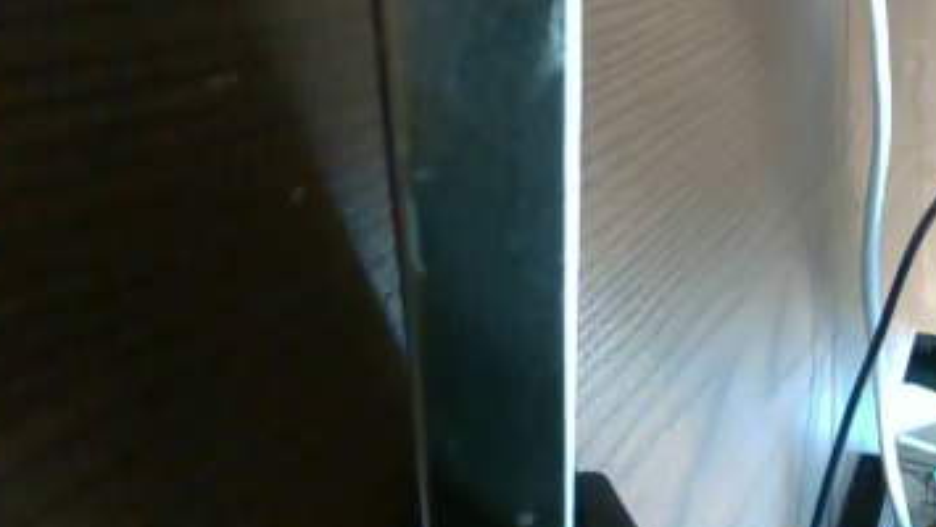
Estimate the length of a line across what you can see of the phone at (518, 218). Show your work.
Physical size: about 1.1 cm
Edges: (417, 218), (576, 218)
Apparent size = 576 - 417 = 159 px
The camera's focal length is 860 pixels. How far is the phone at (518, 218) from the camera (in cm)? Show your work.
Distance from the camera = focal length * physical size / apparent size = 860 * 1.1 / 159 = 5.9 cm
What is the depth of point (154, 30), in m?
0.087
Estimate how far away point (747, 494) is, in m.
0.308
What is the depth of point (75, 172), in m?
0.081
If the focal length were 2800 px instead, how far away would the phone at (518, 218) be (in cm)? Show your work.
Distance from the camera = focal length * physical size / apparent size = 2800 * 1.1 / 159 = 19.4 cm
